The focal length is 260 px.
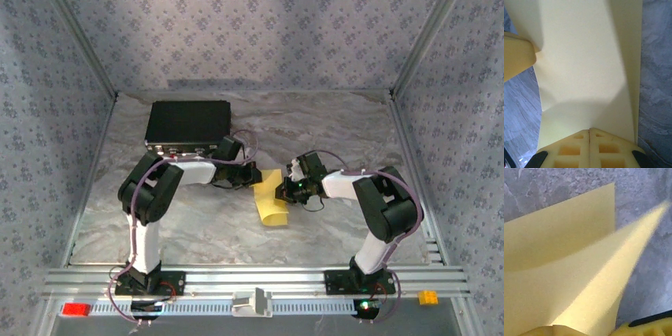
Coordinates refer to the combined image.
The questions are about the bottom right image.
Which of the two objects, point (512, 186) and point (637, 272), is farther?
point (637, 272)

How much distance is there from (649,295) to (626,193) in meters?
0.10

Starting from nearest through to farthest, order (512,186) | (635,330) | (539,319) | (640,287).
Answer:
1. (512,186)
2. (539,319)
3. (635,330)
4. (640,287)

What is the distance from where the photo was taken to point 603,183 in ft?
0.41

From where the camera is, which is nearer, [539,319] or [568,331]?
[568,331]

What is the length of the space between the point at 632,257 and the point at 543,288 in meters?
0.08

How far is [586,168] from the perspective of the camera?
0.363 ft

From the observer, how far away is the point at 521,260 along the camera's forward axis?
0.302ft

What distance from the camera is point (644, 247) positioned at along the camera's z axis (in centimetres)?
18.0

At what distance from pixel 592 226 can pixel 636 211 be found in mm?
44

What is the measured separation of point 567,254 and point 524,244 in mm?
26

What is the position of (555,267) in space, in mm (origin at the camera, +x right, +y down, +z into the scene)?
(-14, 6, 107)

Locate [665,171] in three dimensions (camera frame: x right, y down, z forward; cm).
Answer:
(5.1, -5.4, 18.2)

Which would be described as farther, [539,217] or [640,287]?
[640,287]

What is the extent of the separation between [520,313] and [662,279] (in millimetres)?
155

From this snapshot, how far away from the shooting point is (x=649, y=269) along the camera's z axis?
198mm

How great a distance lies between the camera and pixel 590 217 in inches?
4.75

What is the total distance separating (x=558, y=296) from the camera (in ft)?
0.37

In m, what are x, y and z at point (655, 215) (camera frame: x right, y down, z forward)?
(0.045, -0.025, 0.183)

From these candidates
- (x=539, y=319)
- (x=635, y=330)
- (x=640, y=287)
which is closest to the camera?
(x=539, y=319)

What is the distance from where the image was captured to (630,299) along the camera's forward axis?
0.18 m

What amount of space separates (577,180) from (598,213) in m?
0.02

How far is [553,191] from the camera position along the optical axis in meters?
0.10
